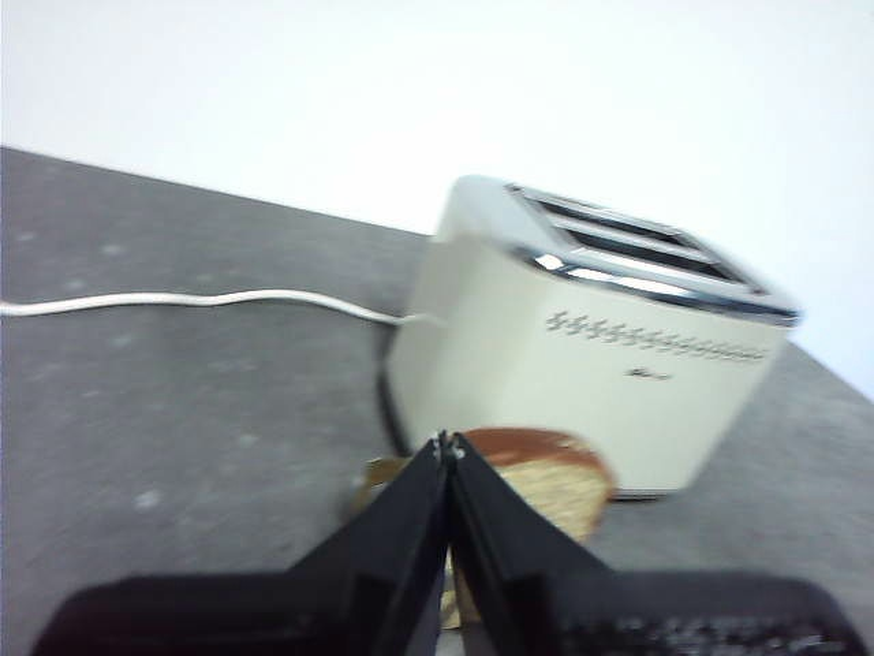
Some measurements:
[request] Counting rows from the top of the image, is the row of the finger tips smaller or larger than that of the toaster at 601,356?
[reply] The row number is larger for the finger tips.
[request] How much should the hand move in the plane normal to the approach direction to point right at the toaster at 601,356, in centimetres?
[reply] It's 9.2 cm right and 7.3 cm down.
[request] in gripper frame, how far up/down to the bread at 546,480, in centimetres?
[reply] It's 7.0 cm down.
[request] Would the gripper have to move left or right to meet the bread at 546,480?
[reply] Right, no doubt.
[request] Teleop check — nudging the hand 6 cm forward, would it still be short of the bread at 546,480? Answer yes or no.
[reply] Yes
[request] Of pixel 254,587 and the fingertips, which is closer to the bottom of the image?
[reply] Pixel 254,587 is nearer the bottom of the image than the fingertips.
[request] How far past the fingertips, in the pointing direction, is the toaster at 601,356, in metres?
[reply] Approximately 0.225 m.
